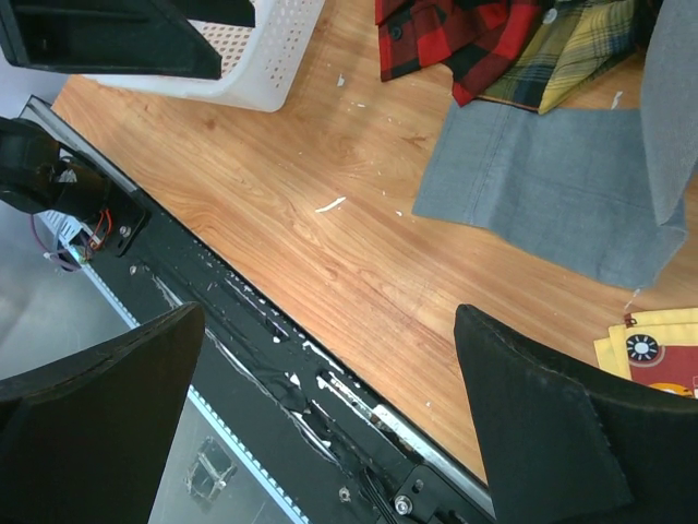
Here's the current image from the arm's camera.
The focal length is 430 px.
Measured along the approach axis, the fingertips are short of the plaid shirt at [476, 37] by 310 millimeters.
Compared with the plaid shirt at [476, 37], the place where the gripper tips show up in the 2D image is lower.
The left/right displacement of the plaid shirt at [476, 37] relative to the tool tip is 122 millimeters right.
